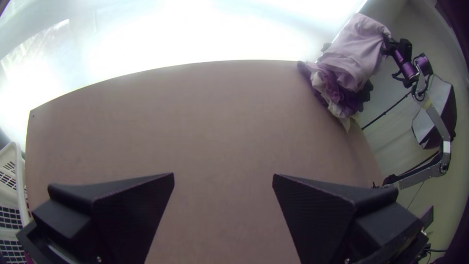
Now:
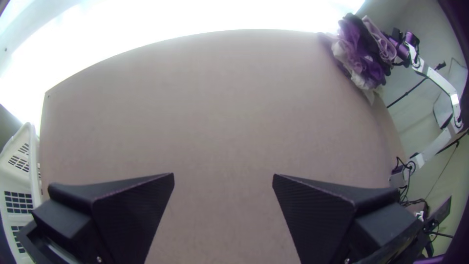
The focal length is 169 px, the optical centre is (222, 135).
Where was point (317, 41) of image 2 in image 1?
[296, 70]
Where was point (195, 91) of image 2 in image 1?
[176, 126]
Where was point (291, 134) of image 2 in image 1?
[267, 168]
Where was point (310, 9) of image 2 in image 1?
[293, 36]
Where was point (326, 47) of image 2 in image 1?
[305, 76]
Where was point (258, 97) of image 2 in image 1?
[236, 132]
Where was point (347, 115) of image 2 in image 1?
[322, 144]
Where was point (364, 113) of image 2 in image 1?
[339, 140]
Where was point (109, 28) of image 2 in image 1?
[95, 49]
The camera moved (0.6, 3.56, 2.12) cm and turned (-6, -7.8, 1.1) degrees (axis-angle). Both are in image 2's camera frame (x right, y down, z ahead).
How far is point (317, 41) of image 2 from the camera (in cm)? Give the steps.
In image 1: (296, 70)
Lens distortion: too large to triangulate
Estimated depth ≈ 52.2 cm
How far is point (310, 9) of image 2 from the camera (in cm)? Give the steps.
In image 1: (293, 36)
Lens distortion: too large to triangulate
Estimated depth ≈ 54.6 cm
